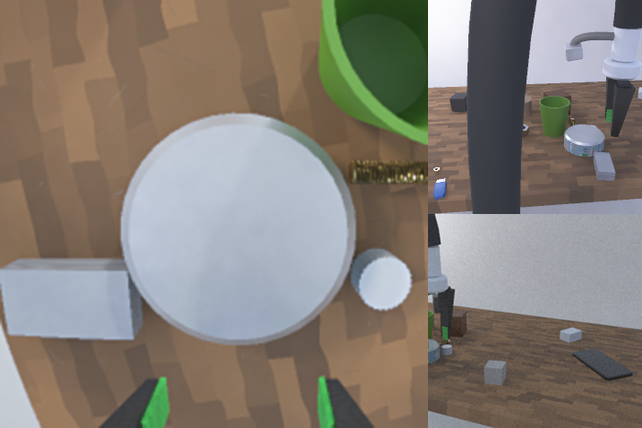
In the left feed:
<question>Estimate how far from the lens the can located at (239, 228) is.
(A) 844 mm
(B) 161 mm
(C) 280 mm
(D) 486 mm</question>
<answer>(B) 161 mm</answer>
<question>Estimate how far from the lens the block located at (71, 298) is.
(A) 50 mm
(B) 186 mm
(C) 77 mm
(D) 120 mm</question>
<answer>(B) 186 mm</answer>
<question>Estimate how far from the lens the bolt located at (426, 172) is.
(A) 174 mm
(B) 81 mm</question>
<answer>(A) 174 mm</answer>
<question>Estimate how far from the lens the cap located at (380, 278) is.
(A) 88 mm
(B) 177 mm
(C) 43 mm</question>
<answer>(B) 177 mm</answer>
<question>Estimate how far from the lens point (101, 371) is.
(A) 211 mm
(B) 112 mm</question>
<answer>(A) 211 mm</answer>
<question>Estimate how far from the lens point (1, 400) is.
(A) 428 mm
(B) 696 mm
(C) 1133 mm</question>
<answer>(C) 1133 mm</answer>
